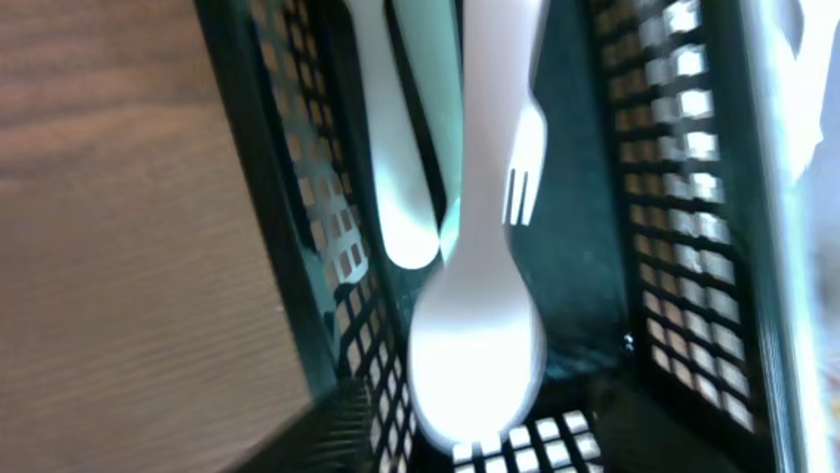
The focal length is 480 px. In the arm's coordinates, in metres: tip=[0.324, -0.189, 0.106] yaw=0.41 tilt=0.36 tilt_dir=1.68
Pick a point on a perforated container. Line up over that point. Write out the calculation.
Perforated container: pixel (658, 420)
Spot straight below the gripper: (446, 286)
Gap right in the picture ≈ 0.025 m
Gap up in the picture ≈ 0.008 m (measured parallel to the ground, though from here the point appears below the landing spot)
Picture right, in the arm's axes = (cos(yaw), sin(yaw)) = (cos(0.41), sin(0.41)) = (0.917, 0.399)
Picture up, in the arm's axes = (-sin(yaw), cos(yaw)) = (-0.399, 0.917)
Move = gap right × picture right + gap up × picture up = 0.025 × (0.917, 0.399) + 0.008 × (-0.399, 0.917) = (0.020, 0.017) m
Target = tip + move = (0.324, -0.189) + (0.020, 0.017) = (0.344, -0.172) m
Distance to move = √(0.020² + 0.017²) = 0.026 m
Lined up before the move (within 0.02 m)? 0.026 ≥ 0.02, so no
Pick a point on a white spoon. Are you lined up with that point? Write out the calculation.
White spoon: pixel (402, 195)
Spot straight below the gripper: (446, 286)
Gap right in the picture ≈ -0.017 m
Gap up in the picture ≈ 0.038 m
Picture right, in the arm's axes = (cos(yaw), sin(yaw)) = (cos(0.41), sin(0.41)) = (0.917, 0.399)
Picture up, in the arm's axes = (-sin(yaw), cos(yaw)) = (-0.399, 0.917)
Move = gap right × picture right + gap up × picture up = -0.017 × (0.917, 0.399) + 0.038 × (-0.399, 0.917) = (-0.031, 0.028) m
Target = tip + move = (0.324, -0.189) + (-0.031, 0.028) = (0.293, -0.161) m
Distance to move = √((-0.031)² + 0.028²) = 0.042 m
Lined up (within 0.02 m)? 0.042 ≥ 0.02, so no
